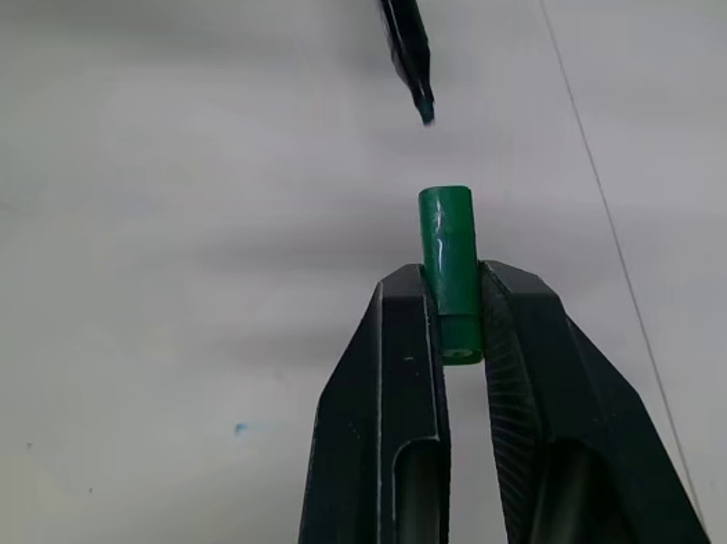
Is the spot at (601, 162) located more distant from the camera compared to the cap seen at (447, 264)?
yes

does the spot at (658, 385) exceed 6in in distance from the camera
yes

Say the depth of the spot at (503, 337). [inches] No need to be exact. Leave out the unit.
3

